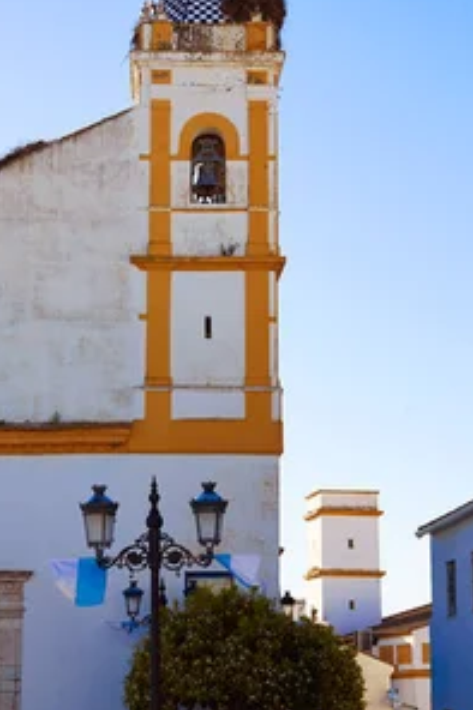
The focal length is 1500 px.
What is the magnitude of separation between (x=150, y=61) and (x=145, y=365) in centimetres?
527

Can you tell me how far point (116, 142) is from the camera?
83.0 ft

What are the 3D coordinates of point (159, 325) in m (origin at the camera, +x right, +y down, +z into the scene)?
(-1.26, -0.49, 24.61)

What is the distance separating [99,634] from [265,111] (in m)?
9.12

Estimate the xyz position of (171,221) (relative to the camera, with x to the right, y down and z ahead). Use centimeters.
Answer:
(-108, -222, 2497)

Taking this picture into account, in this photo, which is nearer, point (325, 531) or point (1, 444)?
point (1, 444)

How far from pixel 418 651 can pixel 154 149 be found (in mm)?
21651

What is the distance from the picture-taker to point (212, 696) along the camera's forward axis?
19.6 m

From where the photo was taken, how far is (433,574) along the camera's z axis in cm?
2954

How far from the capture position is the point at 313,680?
2049 centimetres

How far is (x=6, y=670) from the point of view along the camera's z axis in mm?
23234

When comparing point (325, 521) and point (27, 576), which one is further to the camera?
point (325, 521)

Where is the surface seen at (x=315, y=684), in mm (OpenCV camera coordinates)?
(1079, 4505, 20542)

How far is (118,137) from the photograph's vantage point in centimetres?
2531

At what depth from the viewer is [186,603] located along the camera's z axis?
21.3 meters

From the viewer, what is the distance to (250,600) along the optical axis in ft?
68.0

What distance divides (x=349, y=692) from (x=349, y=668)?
401mm

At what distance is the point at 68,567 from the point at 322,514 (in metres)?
29.6

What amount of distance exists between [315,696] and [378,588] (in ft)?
104

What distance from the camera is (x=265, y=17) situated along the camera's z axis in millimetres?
26150

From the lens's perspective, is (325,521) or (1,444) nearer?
(1,444)
